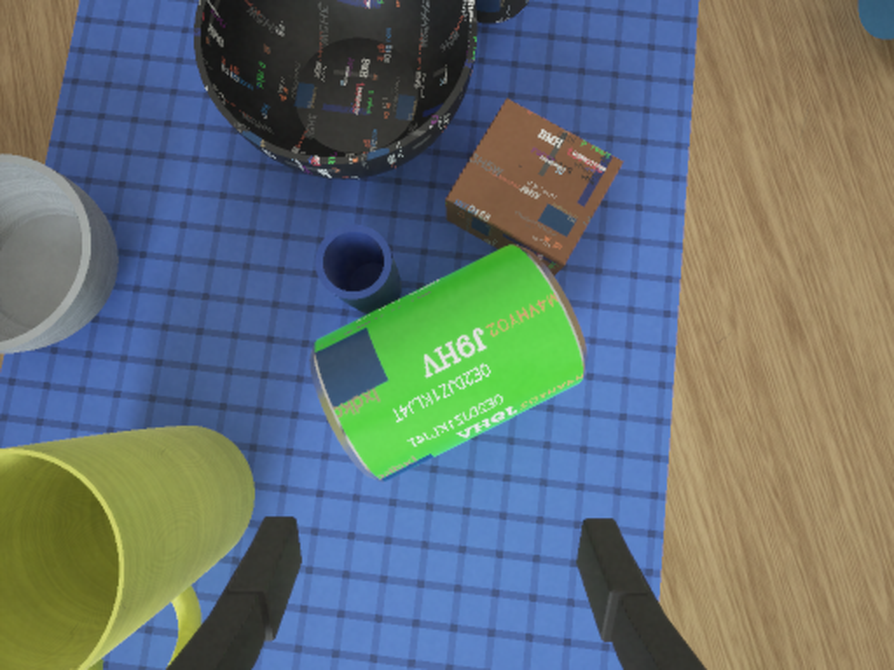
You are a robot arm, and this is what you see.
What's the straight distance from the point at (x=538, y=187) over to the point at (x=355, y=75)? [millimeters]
133 millimetres
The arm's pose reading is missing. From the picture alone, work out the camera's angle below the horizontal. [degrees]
84°
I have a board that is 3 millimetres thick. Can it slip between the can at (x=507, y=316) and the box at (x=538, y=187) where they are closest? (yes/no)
Yes
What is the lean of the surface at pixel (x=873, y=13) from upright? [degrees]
0°
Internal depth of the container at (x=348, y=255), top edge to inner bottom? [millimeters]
51 millimetres
